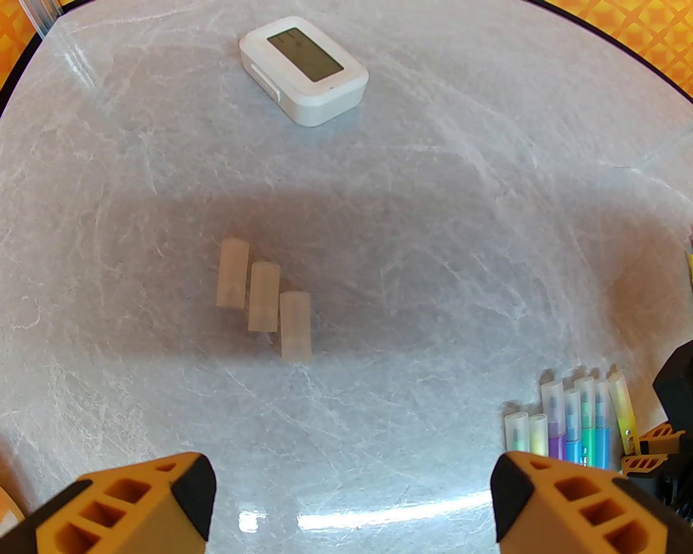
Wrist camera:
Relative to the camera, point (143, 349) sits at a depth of 183 mm.
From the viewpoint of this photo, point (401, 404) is 195 mm away.
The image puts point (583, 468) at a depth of 68 mm.
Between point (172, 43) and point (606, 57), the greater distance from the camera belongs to point (606, 57).
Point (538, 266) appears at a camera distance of 217 mm.
